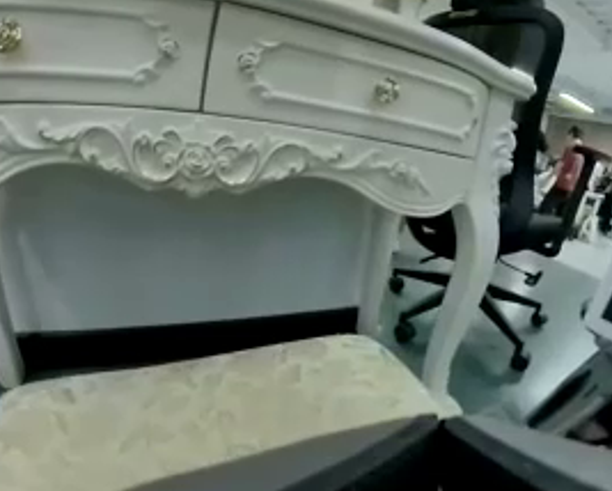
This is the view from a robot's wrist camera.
Given the spot at (390,14) and the spot at (175,384), return the one closer to the camera. The spot at (175,384)
Determine whether the spot at (448,423) is positioned at a distance of less than 2in from the camera. Return a boolean. False
Between the spot at (175,384) and the spot at (448,423), what's the distance? (Unit: inches) Round it. ~9in
At what distance from the camera does the spot at (207,223) appear? (Unit: inches) Round it. ~33in
